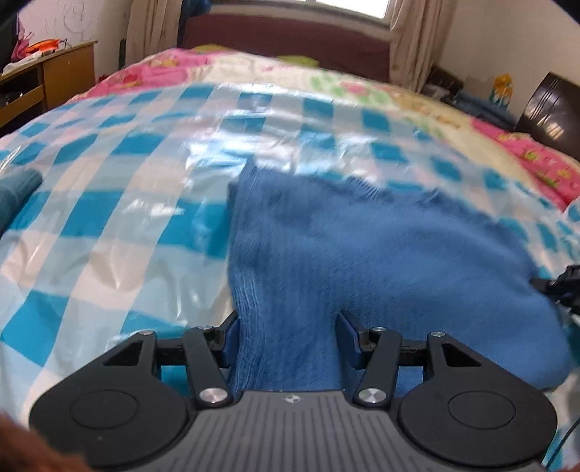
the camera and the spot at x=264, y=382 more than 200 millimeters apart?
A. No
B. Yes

A.

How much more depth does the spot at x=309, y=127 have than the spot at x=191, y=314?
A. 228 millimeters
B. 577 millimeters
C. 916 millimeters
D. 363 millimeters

A.

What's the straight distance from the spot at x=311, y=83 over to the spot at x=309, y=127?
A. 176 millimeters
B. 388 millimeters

B.

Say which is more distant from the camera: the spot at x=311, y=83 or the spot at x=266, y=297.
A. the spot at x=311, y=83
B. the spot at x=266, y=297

A.

